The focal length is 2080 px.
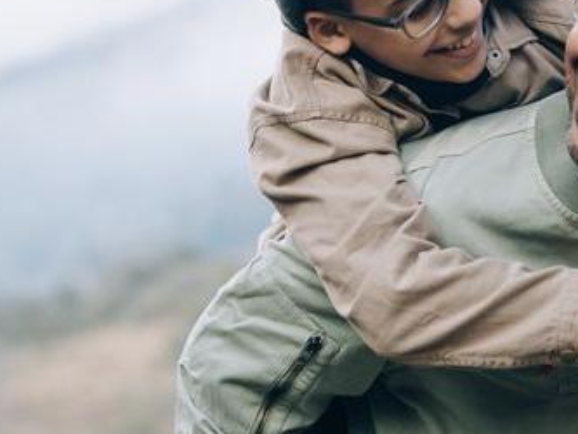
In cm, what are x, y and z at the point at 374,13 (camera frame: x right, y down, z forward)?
(8, -20, 202)

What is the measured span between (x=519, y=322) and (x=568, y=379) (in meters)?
0.12

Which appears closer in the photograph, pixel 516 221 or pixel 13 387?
pixel 516 221

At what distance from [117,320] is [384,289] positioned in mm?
59764

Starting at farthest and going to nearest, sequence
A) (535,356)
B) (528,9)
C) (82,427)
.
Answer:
(82,427) > (528,9) > (535,356)

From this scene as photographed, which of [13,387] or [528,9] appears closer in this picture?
[528,9]

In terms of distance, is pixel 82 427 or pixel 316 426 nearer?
pixel 316 426

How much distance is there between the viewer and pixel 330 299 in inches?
73.0

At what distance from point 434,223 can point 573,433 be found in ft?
0.75

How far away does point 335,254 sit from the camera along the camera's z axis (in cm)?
181

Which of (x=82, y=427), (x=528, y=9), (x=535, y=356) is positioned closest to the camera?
(x=535, y=356)

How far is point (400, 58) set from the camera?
2010 millimetres

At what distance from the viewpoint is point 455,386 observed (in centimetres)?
190

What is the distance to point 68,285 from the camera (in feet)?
215

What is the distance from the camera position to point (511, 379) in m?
1.86

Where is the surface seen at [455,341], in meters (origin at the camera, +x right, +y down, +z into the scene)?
(0.14, 0.10, 1.76)

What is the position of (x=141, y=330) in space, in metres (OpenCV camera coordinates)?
(-4.06, 3.13, 57.19)

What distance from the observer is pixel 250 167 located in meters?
2.00

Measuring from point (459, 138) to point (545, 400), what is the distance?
10.1 inches

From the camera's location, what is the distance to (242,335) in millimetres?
1936

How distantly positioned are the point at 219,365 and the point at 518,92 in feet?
1.37

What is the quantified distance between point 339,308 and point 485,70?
0.38m

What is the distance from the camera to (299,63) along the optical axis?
6.56ft
